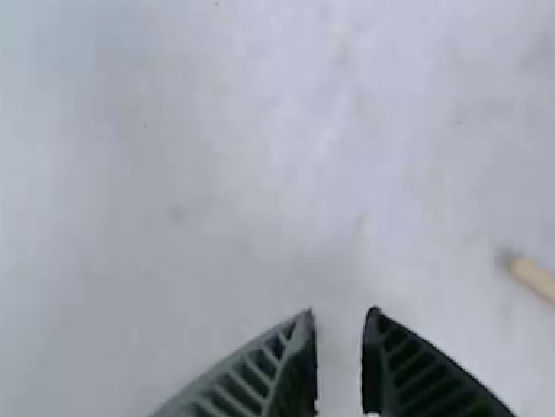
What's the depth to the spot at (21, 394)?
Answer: Roughly 18.7 cm from the viewpoint.
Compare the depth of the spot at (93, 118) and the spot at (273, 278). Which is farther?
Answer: The spot at (93, 118) is the farther one.
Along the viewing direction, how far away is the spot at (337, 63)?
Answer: About 17.5 cm from the camera.
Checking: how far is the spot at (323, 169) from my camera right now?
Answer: The spot at (323, 169) sits about 17.1 cm away.
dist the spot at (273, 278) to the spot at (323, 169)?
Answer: 3.1 cm
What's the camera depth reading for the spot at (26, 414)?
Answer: Its depth is about 18.5 cm.
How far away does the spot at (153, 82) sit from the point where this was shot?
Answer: Around 19.3 cm.
